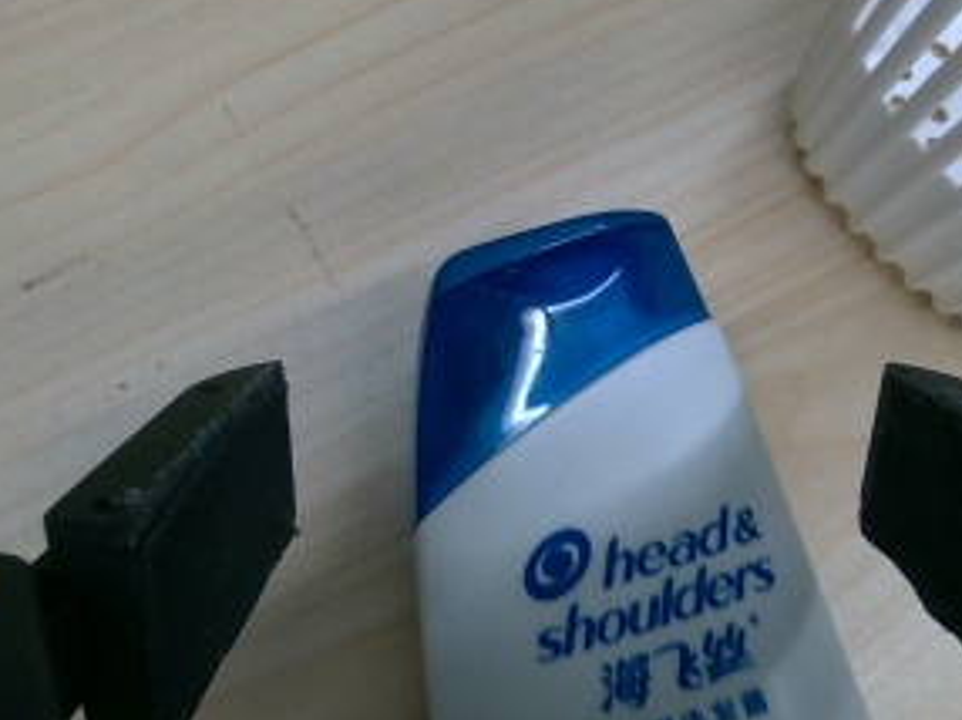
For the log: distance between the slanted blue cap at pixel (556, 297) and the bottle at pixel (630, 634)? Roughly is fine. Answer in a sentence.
Going straight from the slanted blue cap at pixel (556, 297) to the bottle at pixel (630, 634) covers 5 cm.
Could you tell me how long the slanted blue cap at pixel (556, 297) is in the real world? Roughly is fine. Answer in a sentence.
The real-world length of the slanted blue cap at pixel (556, 297) comes to approximately 5 cm.
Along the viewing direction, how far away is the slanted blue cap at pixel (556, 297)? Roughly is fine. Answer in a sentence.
Looking through the camera, the slanted blue cap at pixel (556, 297) is about 11 cm away.
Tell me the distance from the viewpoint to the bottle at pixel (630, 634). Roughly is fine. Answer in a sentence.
In this image, the depth of the bottle at pixel (630, 634) is roughly 9 cm.
